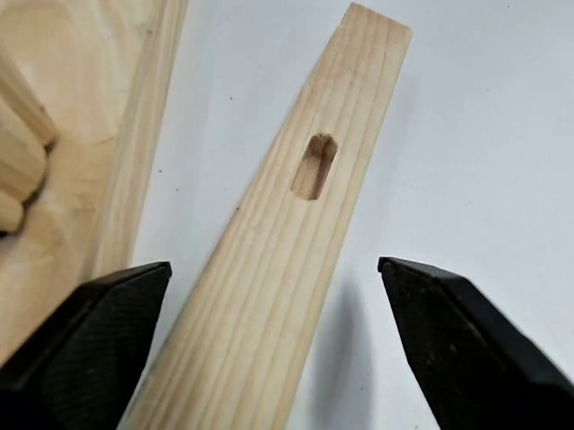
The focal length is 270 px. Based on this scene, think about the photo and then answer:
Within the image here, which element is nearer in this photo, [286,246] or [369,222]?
[286,246]

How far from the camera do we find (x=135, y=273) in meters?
0.079

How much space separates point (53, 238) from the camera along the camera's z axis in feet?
0.357

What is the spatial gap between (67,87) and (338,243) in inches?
5.89

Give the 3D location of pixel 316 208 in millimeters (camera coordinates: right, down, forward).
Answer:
(13, -12, 102)

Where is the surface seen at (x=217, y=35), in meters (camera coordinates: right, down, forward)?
(-0.037, -0.116, 0.155)

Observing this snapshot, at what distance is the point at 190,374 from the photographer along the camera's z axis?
0.270 feet

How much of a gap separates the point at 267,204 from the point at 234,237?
17 millimetres

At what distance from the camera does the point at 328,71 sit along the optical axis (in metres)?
0.123

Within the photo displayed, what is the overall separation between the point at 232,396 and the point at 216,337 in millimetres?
18

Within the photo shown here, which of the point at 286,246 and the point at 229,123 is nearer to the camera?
the point at 286,246

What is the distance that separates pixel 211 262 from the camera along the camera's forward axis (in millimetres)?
96

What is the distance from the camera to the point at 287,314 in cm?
9.0

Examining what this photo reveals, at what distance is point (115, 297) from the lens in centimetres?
6.9

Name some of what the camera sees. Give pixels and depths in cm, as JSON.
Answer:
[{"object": "loose leg", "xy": [297, 233], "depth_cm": 9.9}]

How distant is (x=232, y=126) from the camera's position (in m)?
0.139

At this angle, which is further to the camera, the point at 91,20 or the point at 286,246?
the point at 91,20

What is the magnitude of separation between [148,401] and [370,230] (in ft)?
0.357
